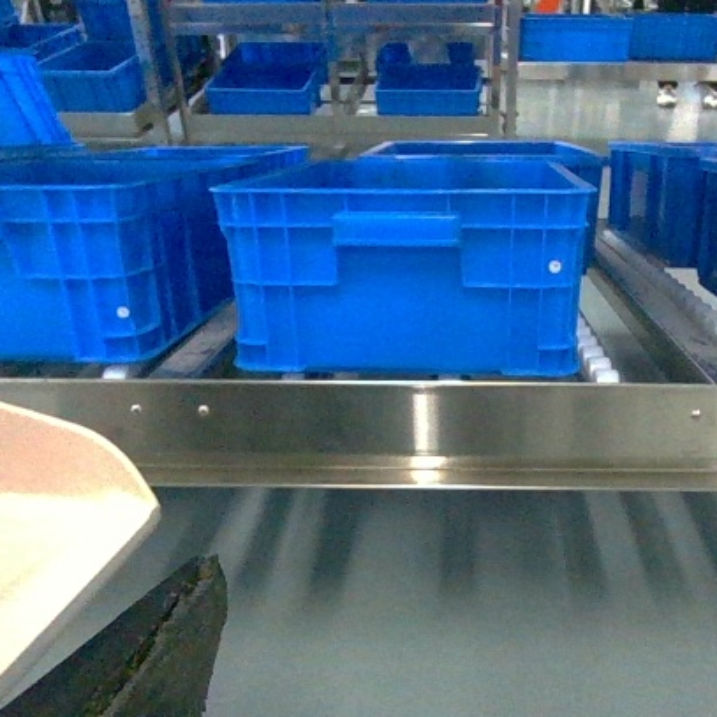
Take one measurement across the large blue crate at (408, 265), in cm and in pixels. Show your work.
Real size ~ 29.4 cm
Edge pixels: (233, 262), (580, 269)
Size in pixels = sqrt((580 - 233)**2 + (269 - 262)**2) = 347 px
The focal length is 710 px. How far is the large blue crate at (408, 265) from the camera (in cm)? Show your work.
Depth = focal length * real size / size in pixels = 710 * 29.4 / 347 = 60.2 cm
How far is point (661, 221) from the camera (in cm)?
108.4
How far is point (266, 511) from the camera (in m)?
0.99
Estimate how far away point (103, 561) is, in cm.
24.5
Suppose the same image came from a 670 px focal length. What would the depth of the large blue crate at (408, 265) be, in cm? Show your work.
Depth = focal length * real size / size in pixels = 670 * 29.4 / 347 = 56.8 cm
